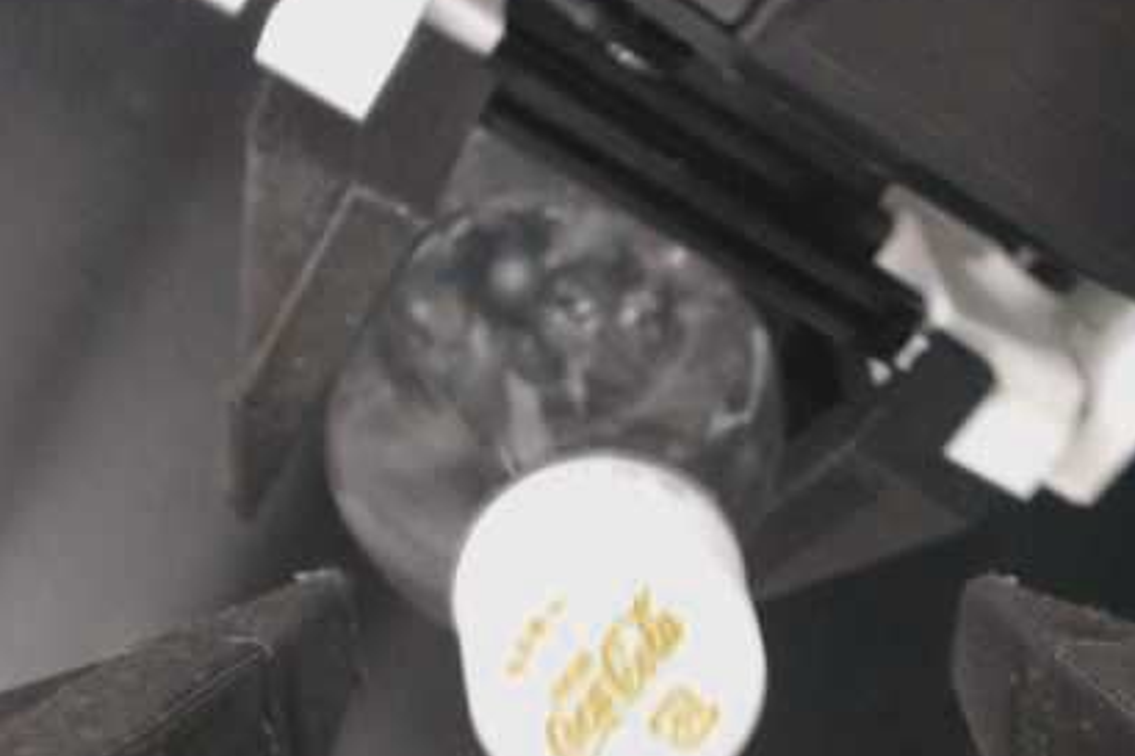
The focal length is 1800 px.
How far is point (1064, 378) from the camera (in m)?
0.254
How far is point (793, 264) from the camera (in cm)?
24.9
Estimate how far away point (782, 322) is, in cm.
26.3
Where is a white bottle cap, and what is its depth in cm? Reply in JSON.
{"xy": [607, 677], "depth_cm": 17.8}
